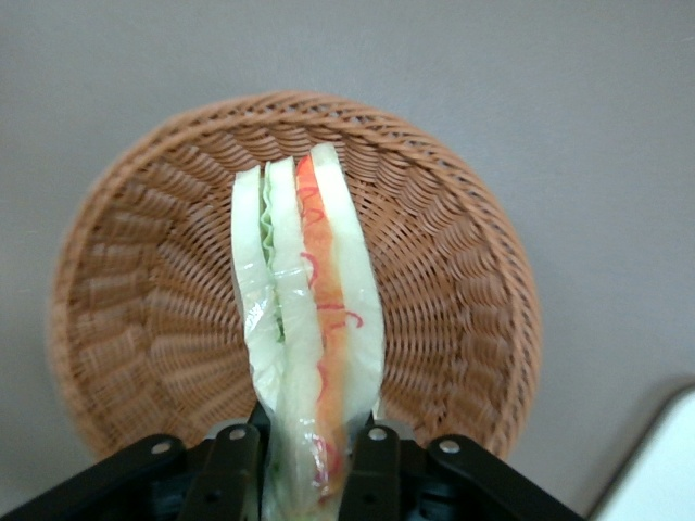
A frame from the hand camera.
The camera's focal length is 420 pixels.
- depth to the surface at (122, 33): 274 millimeters
- the surface at (216, 345) → the surface at (541, 194) length: 245 millimeters
- distance between the surface at (127, 115) and the surface at (540, 71): 275 millimeters
- the surface at (122, 33) to the surface at (529, 212) straight line: 295 millimeters
- measured depth of the surface at (216, 345): 292 millimeters
- the surface at (81, 316) z-depth: 258 millimeters
- the surface at (540, 71) z distance from camera: 271 millimeters
